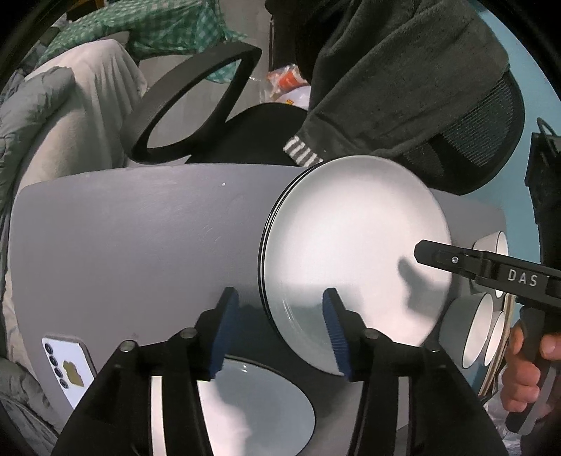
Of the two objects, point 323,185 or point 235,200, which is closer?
point 323,185

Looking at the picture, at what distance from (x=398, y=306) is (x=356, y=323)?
0.301ft

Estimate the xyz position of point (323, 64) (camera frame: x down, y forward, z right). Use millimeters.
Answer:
(-289, 271, 74)

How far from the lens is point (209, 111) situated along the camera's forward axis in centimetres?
81.0

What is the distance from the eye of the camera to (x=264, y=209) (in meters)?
0.166

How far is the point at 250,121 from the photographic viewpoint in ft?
1.230

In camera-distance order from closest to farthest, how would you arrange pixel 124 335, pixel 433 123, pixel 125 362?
pixel 125 362, pixel 124 335, pixel 433 123

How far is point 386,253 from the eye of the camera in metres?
0.157

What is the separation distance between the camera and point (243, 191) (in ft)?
0.534

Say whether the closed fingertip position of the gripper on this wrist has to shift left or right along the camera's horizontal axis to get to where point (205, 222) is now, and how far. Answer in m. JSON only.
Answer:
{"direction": "left", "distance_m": 0.054}

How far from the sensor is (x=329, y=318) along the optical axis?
10.6cm

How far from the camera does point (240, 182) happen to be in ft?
0.533

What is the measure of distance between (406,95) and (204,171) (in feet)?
1.113

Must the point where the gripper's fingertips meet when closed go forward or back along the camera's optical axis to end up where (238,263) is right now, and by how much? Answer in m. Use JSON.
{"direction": "forward", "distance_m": 0.026}

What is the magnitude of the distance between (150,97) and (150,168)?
5.57 inches

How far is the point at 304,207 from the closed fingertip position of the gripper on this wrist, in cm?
5.5

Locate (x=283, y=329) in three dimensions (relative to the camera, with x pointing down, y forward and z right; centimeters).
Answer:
(5.7, 12.2, 0.2)

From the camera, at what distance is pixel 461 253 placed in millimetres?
98

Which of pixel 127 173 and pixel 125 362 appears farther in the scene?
pixel 127 173

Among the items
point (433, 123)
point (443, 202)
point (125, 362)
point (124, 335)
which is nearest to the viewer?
point (125, 362)

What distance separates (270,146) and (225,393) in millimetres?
384

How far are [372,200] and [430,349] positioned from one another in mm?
114

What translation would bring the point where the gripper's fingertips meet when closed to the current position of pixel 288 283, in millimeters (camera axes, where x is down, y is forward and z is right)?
(-5, 3, 6)

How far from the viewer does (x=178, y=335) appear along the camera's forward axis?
0.074 metres

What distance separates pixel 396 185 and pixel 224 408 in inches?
9.09

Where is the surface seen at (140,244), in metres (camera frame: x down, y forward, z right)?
(0.007, 0.136, -0.104)
